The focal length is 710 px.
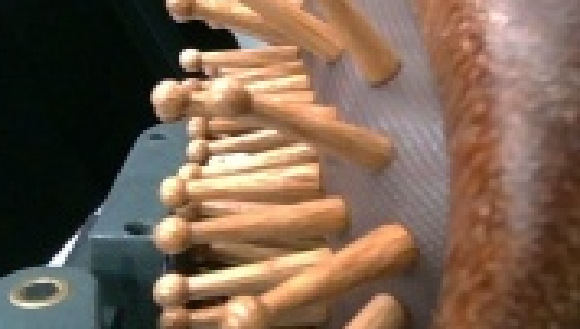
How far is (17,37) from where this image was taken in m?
1.497

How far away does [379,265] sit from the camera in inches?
2.76

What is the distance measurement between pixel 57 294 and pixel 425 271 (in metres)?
0.038

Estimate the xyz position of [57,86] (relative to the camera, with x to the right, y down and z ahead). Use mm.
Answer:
(-521, -175, 1565)

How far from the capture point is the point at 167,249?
0.263ft

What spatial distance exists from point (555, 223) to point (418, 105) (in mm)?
20

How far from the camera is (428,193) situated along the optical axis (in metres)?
0.068

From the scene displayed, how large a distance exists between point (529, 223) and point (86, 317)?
4.3 cm

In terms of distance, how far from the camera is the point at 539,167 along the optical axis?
0.182 ft

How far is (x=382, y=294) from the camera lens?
73 mm

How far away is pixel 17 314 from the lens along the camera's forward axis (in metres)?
0.071

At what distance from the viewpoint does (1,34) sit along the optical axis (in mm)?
1469

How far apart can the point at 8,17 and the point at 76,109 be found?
24.9 centimetres

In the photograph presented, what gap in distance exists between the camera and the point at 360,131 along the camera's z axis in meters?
0.074

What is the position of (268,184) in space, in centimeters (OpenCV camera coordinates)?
(-0.3, 0.2, 8.6)

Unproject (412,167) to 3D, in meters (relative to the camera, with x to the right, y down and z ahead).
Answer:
(0.012, 0.000, 0.070)
